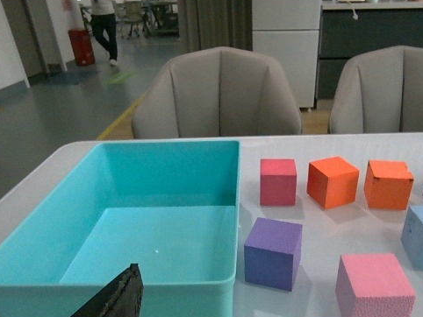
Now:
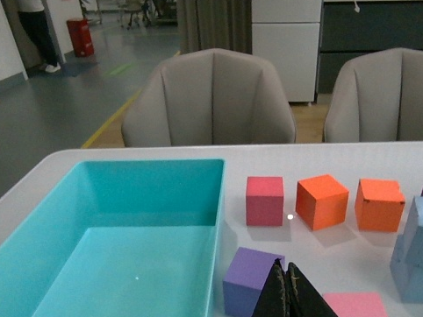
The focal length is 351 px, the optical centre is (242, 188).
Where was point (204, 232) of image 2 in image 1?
[220, 211]
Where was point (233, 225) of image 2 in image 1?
[246, 205]
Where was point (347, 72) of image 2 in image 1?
[351, 68]
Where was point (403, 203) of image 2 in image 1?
[412, 180]
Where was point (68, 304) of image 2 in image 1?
[92, 274]
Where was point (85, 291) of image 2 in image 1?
[107, 263]
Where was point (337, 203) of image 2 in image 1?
[348, 182]
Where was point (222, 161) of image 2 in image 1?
[237, 142]
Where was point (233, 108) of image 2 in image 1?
[240, 103]
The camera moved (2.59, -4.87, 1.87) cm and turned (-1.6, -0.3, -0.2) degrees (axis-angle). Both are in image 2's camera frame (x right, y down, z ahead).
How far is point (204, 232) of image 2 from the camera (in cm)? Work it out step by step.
In image 1: (220, 211)
Lens distortion: small
Without the rotation = (220, 211) rotated by (1.6, 0.3, 0.2) degrees = (222, 201)
Shift in y = 201 - 232 = -31 px
Pixels from centre = 201 - 188 = 13 px
Depth = (focal length * move down - pixels from centre * move ahead) / shift = (351 * (-4.87) - 13 * 1.87) / (-31) = (-1709.37 - 24.31) / (-31) = -1733.68 / (-31) = 55.9 cm
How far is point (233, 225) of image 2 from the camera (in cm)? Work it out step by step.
In image 1: (246, 205)
Lens distortion: small
Without the rotation = (246, 205) rotated by (1.6, 0.3, 0.2) degrees = (248, 195)
Shift in y = 195 - 225 = -30 px
Pixels from centre = 195 - 188 = 7 px
Depth = (focal length * move down - pixels from centre * move ahead) / shift = (351 * (-4.87) - 7 * 1.87) / (-30) = (-1709.37 - 13.09) / (-30) = -1722.46 / (-30) = 57.4 cm
